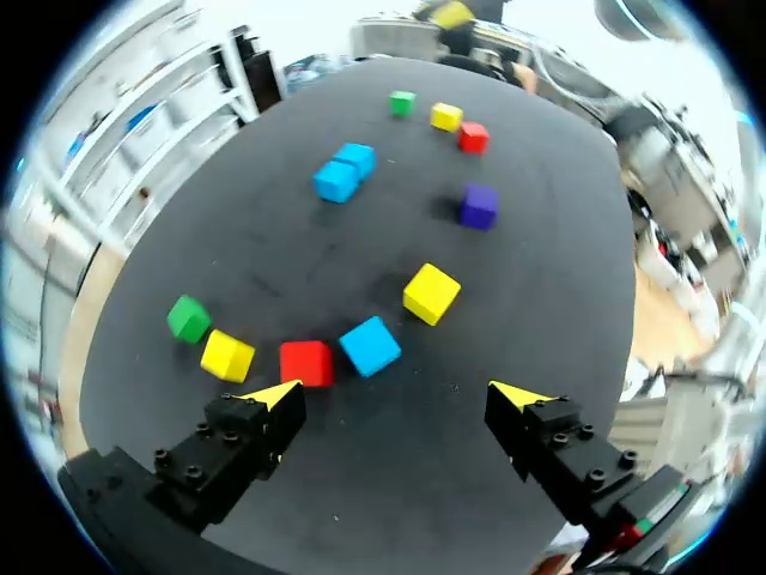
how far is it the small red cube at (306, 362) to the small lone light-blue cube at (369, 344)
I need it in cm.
4.5
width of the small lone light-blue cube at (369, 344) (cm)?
3.2
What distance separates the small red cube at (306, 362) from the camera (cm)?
15.9
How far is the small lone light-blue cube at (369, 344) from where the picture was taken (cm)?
16.3
